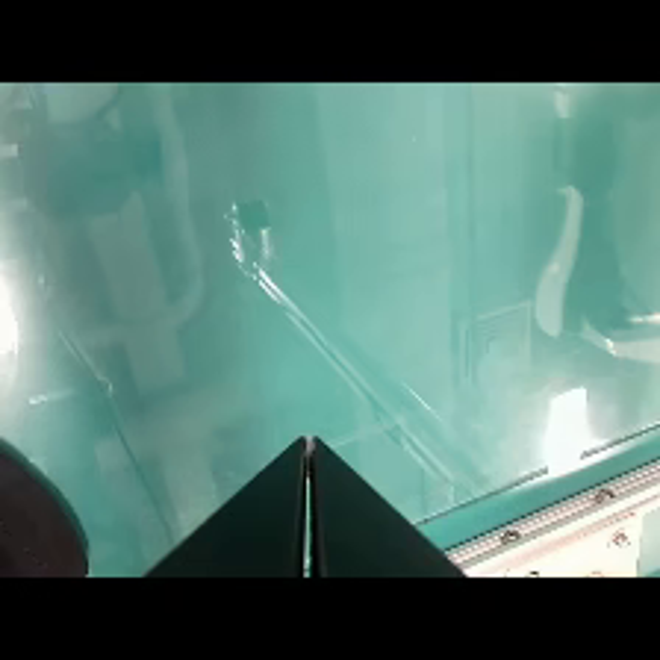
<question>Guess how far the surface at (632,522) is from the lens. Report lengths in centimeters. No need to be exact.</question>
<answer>about 47 centimeters</answer>
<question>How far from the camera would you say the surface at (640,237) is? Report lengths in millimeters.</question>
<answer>about 376 millimeters</answer>
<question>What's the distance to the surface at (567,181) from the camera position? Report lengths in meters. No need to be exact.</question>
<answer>about 0.34 meters</answer>
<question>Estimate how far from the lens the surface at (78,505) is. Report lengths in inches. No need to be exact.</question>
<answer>about 13 inches</answer>
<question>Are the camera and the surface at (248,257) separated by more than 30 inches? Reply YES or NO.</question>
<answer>NO</answer>
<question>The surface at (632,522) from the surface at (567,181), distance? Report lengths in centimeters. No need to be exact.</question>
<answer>about 25 centimeters</answer>
